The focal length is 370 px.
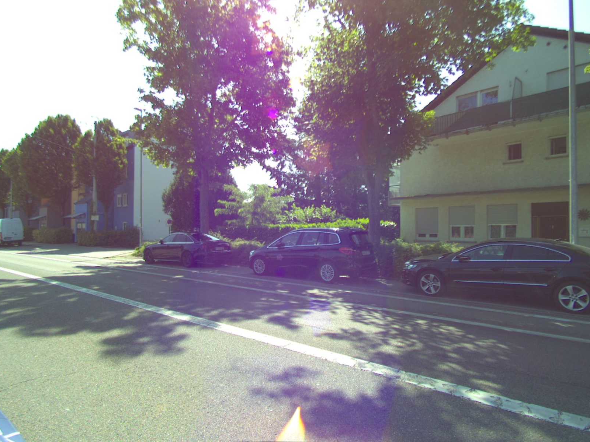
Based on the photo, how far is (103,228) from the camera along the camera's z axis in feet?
117

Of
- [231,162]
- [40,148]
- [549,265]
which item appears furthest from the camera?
[40,148]

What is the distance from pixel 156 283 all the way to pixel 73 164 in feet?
116

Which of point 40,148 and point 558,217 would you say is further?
point 40,148

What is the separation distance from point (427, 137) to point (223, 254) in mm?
8845

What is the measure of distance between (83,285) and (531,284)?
10.4 metres

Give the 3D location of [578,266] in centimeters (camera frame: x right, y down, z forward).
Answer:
(544, 86, 741)

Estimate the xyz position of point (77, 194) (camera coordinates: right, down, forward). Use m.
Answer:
(-25.63, -3.05, 41.98)

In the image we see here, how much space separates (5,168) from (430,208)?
166 ft

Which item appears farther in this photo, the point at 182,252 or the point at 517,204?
the point at 517,204

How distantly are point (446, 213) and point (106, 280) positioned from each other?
16039mm

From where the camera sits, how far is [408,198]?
19.4 meters

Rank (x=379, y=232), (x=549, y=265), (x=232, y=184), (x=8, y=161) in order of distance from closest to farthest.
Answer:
(x=549, y=265) → (x=379, y=232) → (x=232, y=184) → (x=8, y=161)

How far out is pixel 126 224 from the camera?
113ft

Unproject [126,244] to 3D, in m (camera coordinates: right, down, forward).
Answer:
(-15.32, 2.09, 32.63)

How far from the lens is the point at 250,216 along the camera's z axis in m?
22.8

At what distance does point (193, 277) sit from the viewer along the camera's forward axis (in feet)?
37.9

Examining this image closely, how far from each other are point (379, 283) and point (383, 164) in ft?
14.0

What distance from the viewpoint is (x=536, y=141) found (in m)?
16.5

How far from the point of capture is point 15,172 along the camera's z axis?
141 feet

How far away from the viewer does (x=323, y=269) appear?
10910 millimetres

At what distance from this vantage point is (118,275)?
11680 millimetres

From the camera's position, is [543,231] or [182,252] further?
[543,231]
